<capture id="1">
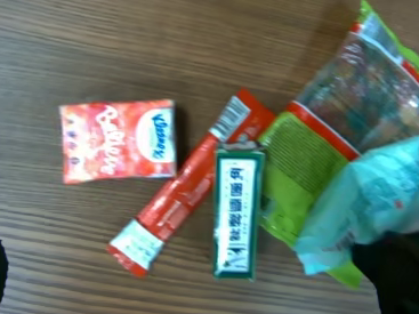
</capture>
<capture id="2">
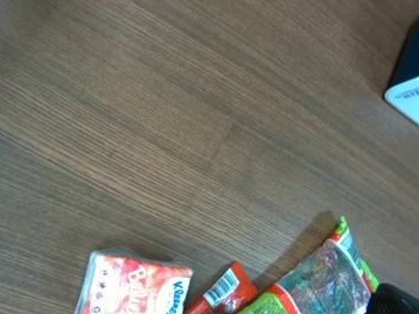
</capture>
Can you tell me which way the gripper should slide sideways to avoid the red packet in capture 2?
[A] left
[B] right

B

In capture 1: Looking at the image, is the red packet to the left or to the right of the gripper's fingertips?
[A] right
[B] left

B

